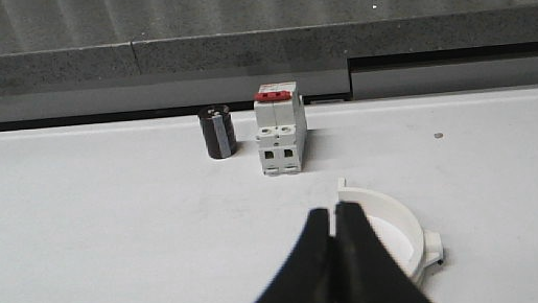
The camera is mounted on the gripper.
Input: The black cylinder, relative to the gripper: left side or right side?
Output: left
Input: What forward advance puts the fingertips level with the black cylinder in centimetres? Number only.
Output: 35.9
